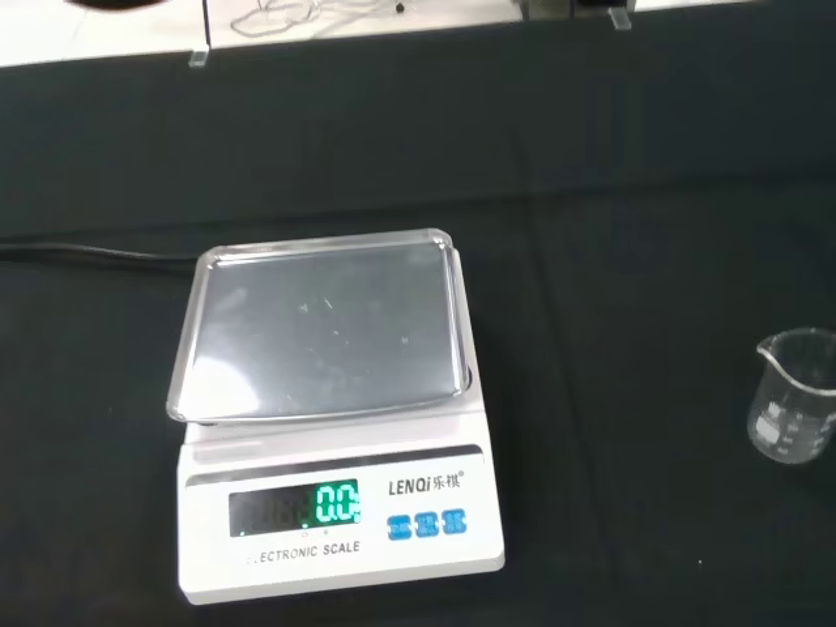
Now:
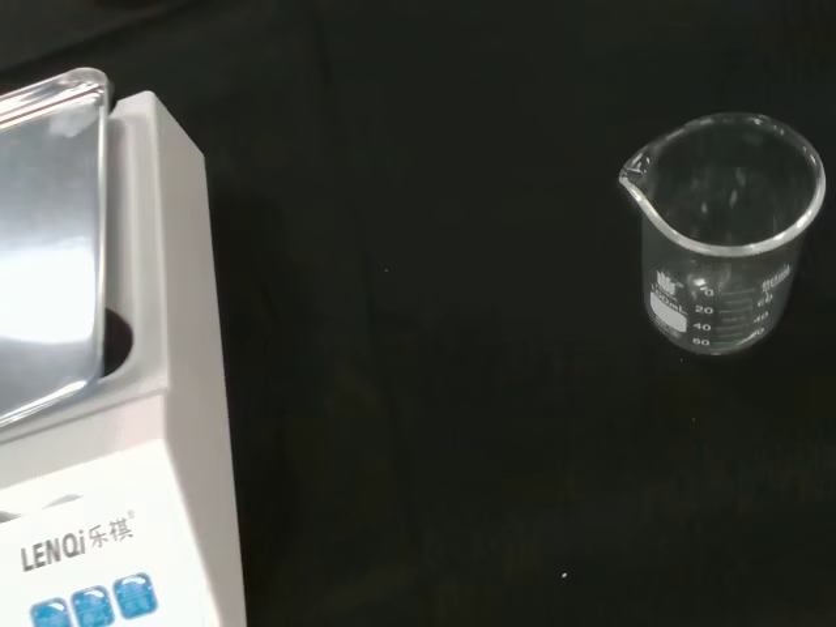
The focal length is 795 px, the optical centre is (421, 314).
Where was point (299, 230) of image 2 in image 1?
[524, 349]
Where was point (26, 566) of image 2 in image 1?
[391, 492]
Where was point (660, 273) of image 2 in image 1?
[772, 402]
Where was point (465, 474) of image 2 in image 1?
[636, 502]
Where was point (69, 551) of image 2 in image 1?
[419, 488]
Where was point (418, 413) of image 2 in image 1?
[605, 464]
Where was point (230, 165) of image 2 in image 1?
[476, 303]
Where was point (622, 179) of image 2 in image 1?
[758, 348]
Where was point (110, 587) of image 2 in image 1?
[440, 513]
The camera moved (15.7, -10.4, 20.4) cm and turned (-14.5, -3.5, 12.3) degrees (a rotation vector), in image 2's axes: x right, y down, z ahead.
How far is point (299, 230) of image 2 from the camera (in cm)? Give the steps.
Same point in image 1: (524, 349)
Lens distortion: small
Corrected for the turn = (524, 349) rotated by (14.5, 3.5, -12.3) degrees = (560, 117)
Parallax in x = 560 − 299 = 261 px
Pixels from centre = 560 − 421 = 139 px
Depth = (focal length × move right − pixels from centre × move ahead) ÷ parallax = (795 × 15.7 − 139 × 20.4) ÷ 261 = (12481.5 − 2835.6) ÷ 261 = 9645.9 ÷ 261 = 37.0 cm
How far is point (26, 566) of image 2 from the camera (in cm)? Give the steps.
Same point in image 1: (391, 492)
Lens distortion: small
Corrected for the turn = (391, 492) rotated by (14.5, 3.5, -12.3) degrees = (456, 286)
Parallax in x = 456 − 26 = 430 px
Pixels from centre = 456 − 421 = 35 px
Depth = (focal length × move right − pixels from centre × move ahead) ÷ parallax = (795 × 15.7 − 35 × 20.4) ÷ 430 = (12481.5 − 714) ÷ 430 = 11767.5 ÷ 430 = 27.4 cm
